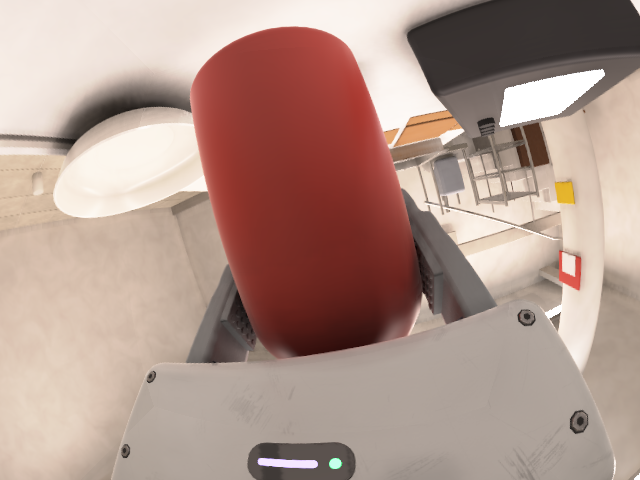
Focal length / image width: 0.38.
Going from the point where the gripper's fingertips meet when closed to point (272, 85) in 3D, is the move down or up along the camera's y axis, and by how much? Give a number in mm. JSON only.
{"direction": "up", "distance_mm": 31}

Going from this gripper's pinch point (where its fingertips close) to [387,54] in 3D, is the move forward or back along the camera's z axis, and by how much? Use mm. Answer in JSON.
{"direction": "forward", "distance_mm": 90}

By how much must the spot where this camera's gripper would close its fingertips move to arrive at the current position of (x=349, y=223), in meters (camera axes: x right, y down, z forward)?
(0.003, 0.008, -0.081)

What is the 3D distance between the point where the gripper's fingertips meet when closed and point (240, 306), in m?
0.074

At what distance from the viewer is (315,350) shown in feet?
0.224

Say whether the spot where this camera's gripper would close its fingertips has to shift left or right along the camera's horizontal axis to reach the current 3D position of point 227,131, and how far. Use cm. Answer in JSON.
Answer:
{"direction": "left", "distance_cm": 3.1}

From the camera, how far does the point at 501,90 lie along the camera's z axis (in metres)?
0.178

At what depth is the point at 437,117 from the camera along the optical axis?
558mm

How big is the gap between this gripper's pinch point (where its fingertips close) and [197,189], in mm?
552

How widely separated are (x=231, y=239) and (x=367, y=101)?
2.50 inches

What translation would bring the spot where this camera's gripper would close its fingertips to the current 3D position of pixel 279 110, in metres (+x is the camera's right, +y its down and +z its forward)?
(-0.015, -0.023, -0.087)

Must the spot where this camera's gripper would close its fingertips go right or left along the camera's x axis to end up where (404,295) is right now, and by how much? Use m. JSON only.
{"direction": "right", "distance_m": 0.022}

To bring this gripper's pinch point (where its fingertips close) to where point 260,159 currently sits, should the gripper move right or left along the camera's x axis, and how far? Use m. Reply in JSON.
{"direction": "left", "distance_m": 0.020}

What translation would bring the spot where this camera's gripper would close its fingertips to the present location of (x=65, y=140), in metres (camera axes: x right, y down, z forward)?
(-0.285, -0.098, 0.003)

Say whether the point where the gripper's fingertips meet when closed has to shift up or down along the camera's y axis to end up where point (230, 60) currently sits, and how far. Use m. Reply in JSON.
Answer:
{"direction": "up", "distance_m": 0.043}

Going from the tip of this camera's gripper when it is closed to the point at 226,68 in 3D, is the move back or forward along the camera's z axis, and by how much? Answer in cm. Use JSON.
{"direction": "back", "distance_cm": 8.7}

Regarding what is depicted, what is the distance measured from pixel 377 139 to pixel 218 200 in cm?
5.4

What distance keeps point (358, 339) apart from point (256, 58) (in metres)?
0.088

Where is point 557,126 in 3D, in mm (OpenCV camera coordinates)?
(1801, -861, 1091)

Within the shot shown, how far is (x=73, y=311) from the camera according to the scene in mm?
1961
